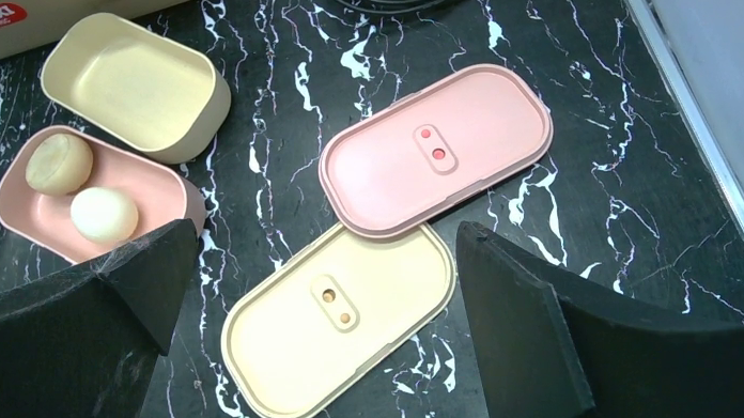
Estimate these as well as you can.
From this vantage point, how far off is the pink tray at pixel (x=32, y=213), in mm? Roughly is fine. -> about 432 mm
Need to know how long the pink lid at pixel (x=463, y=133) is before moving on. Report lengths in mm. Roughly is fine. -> about 187 mm
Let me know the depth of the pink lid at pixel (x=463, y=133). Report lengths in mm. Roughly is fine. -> about 379 mm
